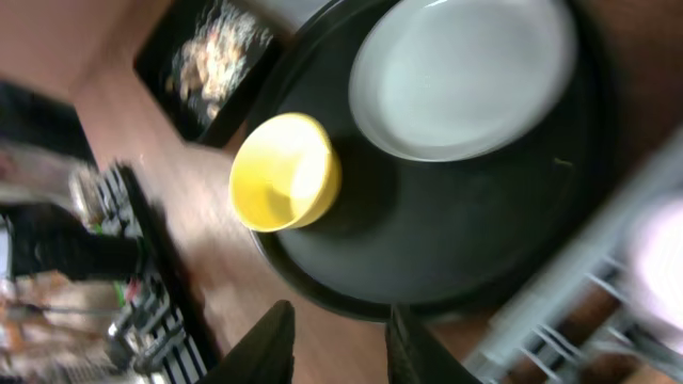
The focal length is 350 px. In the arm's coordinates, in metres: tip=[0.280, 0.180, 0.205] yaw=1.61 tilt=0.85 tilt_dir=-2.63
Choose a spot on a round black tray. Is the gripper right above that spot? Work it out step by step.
Round black tray: at (438, 233)
Spot straight below the gripper: (460, 305)
Gap right in the picture ≈ -0.015 m
Gap up in the picture ≈ 0.060 m
Picture right, in the arm's axes = (cos(yaw), sin(yaw)) = (cos(1.61), sin(1.61)) = (-0.039, 0.999)
Picture up, in the arm's axes = (-sin(yaw), cos(yaw)) = (-0.999, -0.039)
Move = gap right × picture right + gap up × picture up = -0.015 × (-0.039, 0.999) + 0.060 × (-0.999, -0.039) = (-0.059, -0.017) m
New position = tip + move = (0.280, 0.180) + (-0.059, -0.017) = (0.221, 0.163) m
Distance to move = √((-0.059)² + (-0.017)²) = 0.061 m
Lined up (within 0.02 m)? 0.061 ≥ 0.02, so no
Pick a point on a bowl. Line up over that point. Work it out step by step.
Bowl: at (285, 176)
Spot straight below the gripper: (460, 305)
Gap right in the picture ≈ -0.178 m
Gap up in the picture ≈ 0.136 m
Picture right, in the arm's axes = (cos(yaw), sin(yaw)) = (cos(1.61), sin(1.61)) = (-0.039, 0.999)
Picture up, in the arm's axes = (-sin(yaw), cos(yaw)) = (-0.999, -0.039)
Move = gap right × picture right + gap up × picture up = -0.178 × (-0.039, 0.999) + 0.136 × (-0.999, -0.039) = (-0.129, -0.183) m
New position = tip + move = (0.280, 0.180) + (-0.129, -0.183) = (0.151, -0.003) m
Distance to move = √((-0.129)² + (-0.183)²) = 0.224 m
Lined up before the move (within 0.02 m)? 0.224 ≥ 0.02, so no
